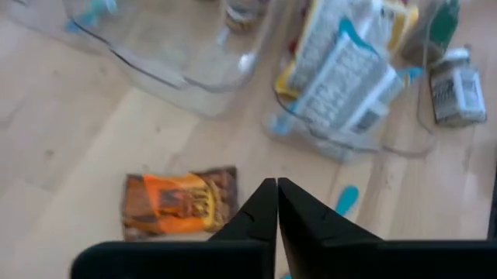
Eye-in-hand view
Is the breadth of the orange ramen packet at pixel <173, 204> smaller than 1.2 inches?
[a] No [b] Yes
a
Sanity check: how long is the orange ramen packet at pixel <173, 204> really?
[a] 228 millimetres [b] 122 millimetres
b
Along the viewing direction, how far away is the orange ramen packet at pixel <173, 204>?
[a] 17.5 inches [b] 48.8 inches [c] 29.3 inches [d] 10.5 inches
d
